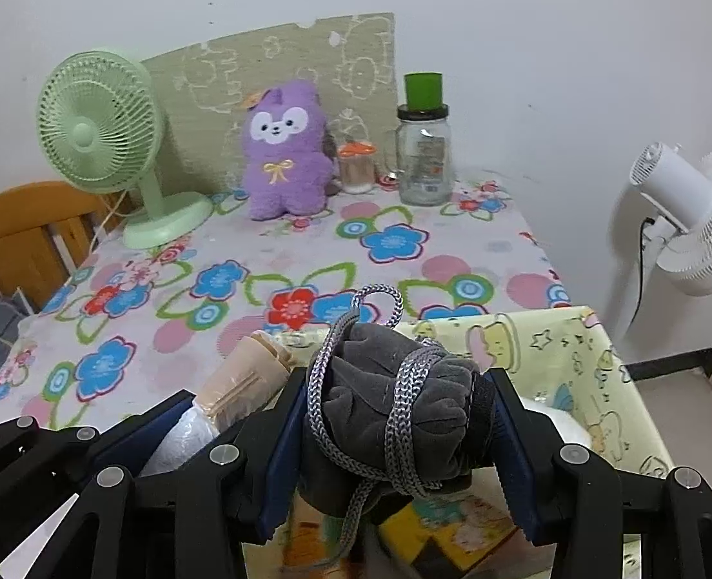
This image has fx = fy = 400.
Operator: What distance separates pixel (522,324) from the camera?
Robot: Depth: 21.5 cm.
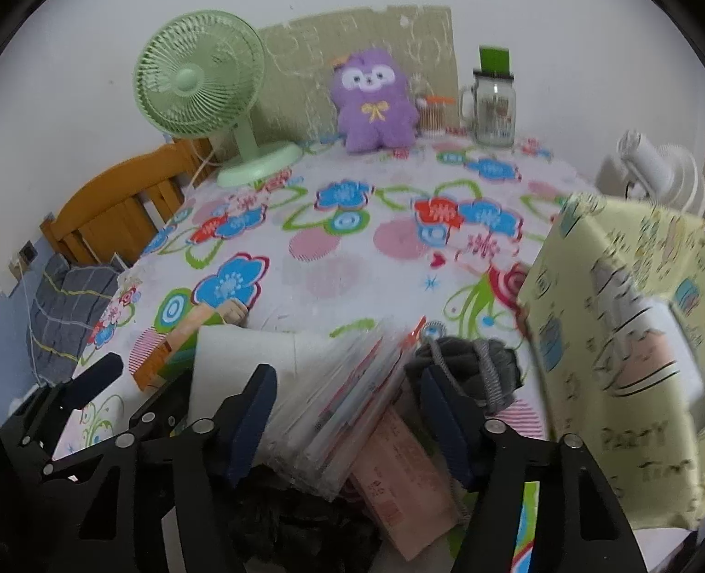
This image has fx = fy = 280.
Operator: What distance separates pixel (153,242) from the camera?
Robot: Depth: 37.0 cm.
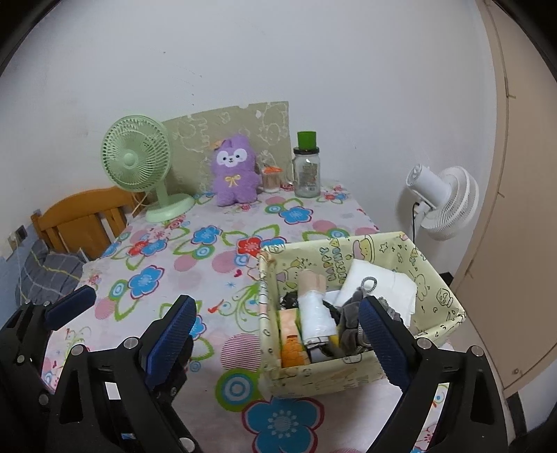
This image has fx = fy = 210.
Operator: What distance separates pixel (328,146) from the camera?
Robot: Depth: 65.8 cm.
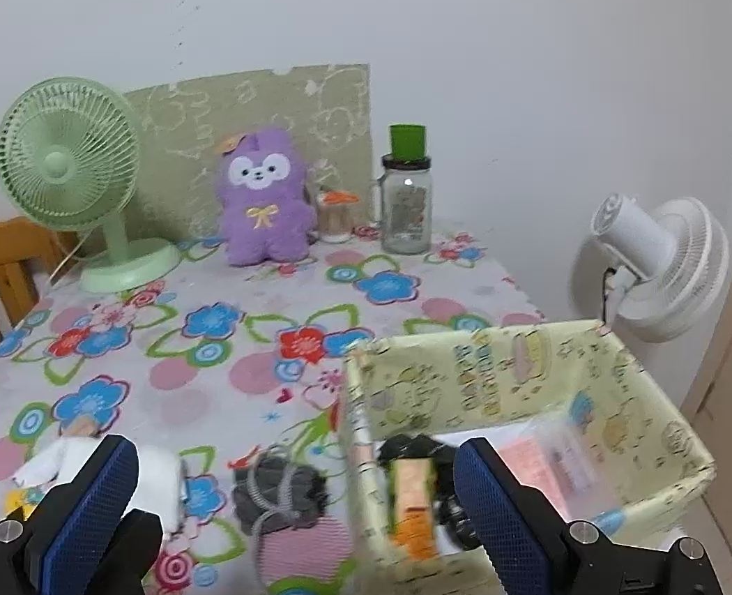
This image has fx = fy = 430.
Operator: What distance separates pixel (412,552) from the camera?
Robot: Depth: 17.8 cm.
